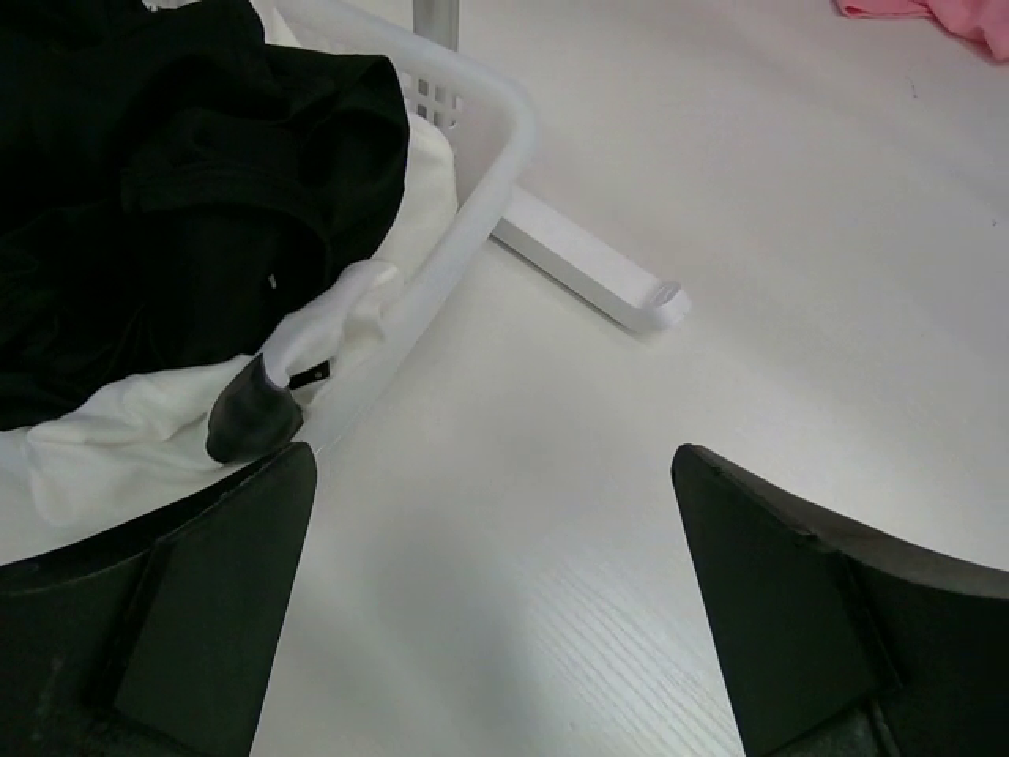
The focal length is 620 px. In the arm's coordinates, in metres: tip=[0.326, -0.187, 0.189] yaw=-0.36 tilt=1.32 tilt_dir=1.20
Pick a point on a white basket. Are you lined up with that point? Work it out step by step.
White basket: pixel (481, 111)
Going straight down, the gripper lands at: (485, 577)
Gap right in the image ≈ -0.009 m
Gap up in the image ≈ 0.212 m
Image right, in the arm's axes = (cos(yaw), sin(yaw)) = (cos(-0.36), sin(-0.36)) = (0.936, -0.352)
Image up, in the arm's axes = (-sin(yaw), cos(yaw)) = (0.352, 0.936)
Move = gap right × image right + gap up × image up = -0.009 × (0.936, -0.352) + 0.212 × (0.352, 0.936) = (0.066, 0.202) m
New position = tip + move = (0.326, -0.187) + (0.066, 0.202) = (0.392, 0.015) m
Length of the move = √(0.066² + 0.202²) = 0.213 m
Lined up (within 0.02 m)? 0.213 ≥ 0.02, so no
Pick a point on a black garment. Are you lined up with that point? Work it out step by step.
Black garment: pixel (197, 172)
Going straight down, the gripper lands at: (485, 577)
Gap right in the image ≈ -0.098 m
Gap up in the image ≈ 0.099 m
Image right, in the arm's axes = (cos(yaw), sin(yaw)) = (cos(-0.36), sin(-0.36)) = (0.936, -0.352)
Image up, in the arm's axes = (-sin(yaw), cos(yaw)) = (0.352, 0.936)
Move = gap right × image right + gap up × image up = -0.098 × (0.936, -0.352) + 0.099 × (0.352, 0.936) = (-0.057, 0.127) m
New position = tip + move = (0.326, -0.187) + (-0.057, 0.127) = (0.269, -0.060) m
Length of the move = √((-0.057)² + 0.127²) = 0.139 m
Lined up (within 0.02 m)? 0.139 ≥ 0.02, so no
